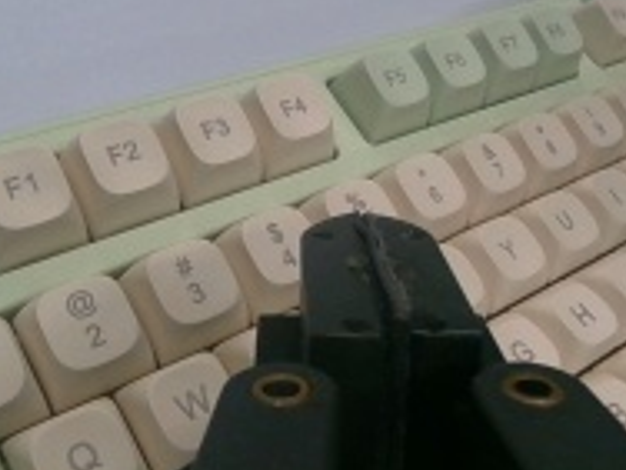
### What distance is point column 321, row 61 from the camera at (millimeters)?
169

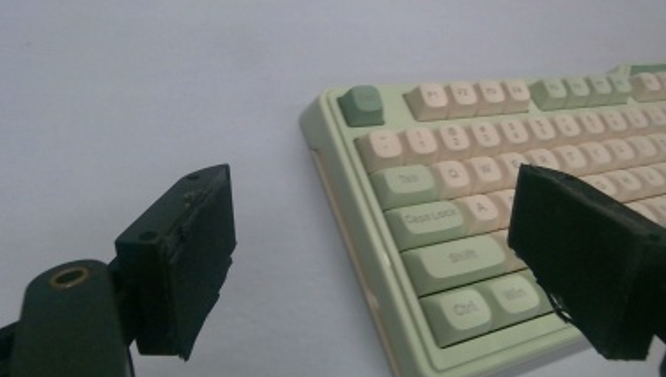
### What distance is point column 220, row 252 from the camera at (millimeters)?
89

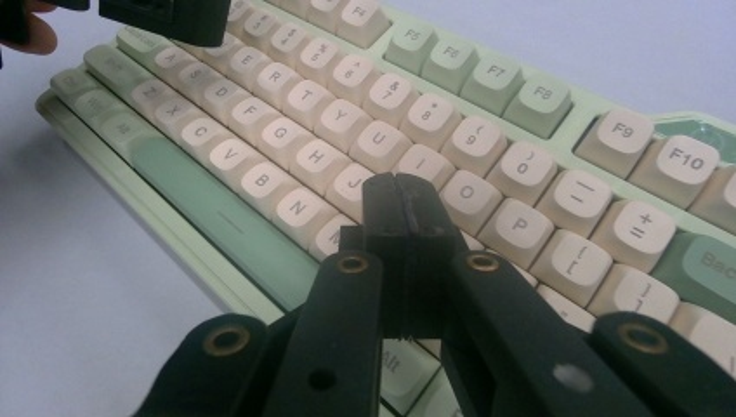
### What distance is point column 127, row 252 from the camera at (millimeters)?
159

